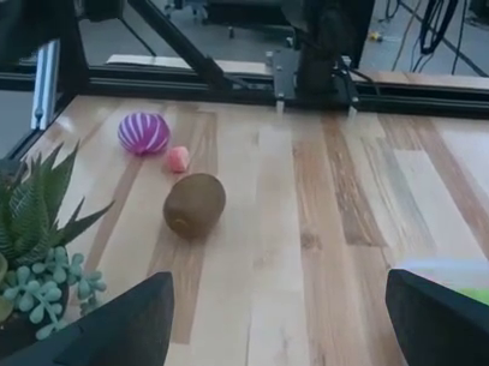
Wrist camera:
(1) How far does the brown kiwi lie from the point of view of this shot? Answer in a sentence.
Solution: The brown kiwi sits about 14 inches away.
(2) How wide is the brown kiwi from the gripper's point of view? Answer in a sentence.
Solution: It's about 2 inches across.
